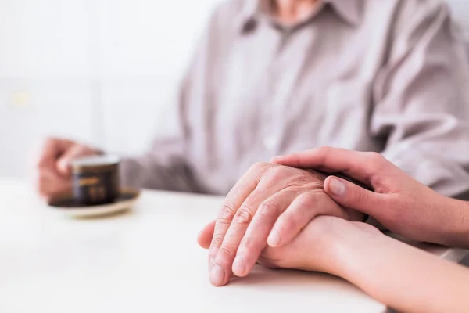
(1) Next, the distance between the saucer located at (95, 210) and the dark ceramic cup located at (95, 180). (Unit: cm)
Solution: 5.3 cm.
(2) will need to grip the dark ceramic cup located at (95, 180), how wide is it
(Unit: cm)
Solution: 7.7 cm.
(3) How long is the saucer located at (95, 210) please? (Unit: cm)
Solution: 13.2 cm.
